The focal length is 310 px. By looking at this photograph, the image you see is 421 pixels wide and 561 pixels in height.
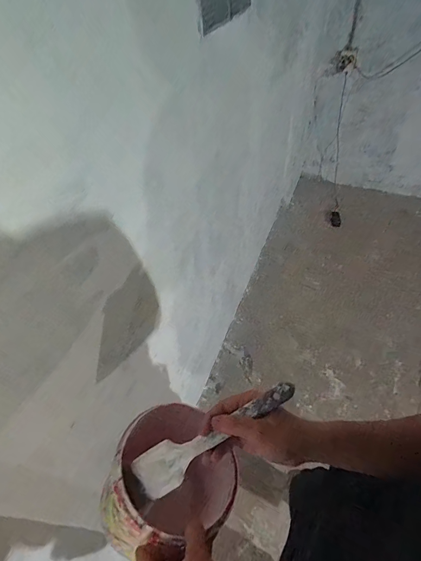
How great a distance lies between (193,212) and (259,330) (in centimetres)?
89.3

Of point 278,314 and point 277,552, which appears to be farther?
point 278,314

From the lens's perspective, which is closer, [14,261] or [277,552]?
[14,261]

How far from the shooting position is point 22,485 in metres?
0.519

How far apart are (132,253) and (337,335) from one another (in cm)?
145.7

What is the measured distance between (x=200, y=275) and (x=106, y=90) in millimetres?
746

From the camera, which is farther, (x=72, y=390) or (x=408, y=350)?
(x=408, y=350)

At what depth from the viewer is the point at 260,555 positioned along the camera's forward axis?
1.200 m

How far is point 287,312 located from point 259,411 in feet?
5.242

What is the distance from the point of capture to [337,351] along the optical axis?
5.682 feet

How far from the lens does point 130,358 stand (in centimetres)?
83.3

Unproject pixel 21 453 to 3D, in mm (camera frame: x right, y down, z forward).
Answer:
(-311, 285, 507)

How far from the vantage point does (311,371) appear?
1.711 m

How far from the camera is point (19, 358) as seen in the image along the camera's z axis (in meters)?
0.457

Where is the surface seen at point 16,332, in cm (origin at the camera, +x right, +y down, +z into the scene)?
(-28.2, 7.6, 44.6)

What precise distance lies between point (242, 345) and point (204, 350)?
415 mm

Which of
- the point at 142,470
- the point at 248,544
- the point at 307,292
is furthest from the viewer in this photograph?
the point at 307,292

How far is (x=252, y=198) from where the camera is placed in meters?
1.860

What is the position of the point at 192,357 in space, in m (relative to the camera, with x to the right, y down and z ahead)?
(-0.076, 0.329, 1.318)

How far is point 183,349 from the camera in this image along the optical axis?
1.223m

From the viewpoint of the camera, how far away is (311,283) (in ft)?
6.643

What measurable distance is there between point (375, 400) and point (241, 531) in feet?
3.016

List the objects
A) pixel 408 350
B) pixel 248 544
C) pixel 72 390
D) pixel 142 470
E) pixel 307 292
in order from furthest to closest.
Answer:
pixel 307 292
pixel 408 350
pixel 248 544
pixel 72 390
pixel 142 470
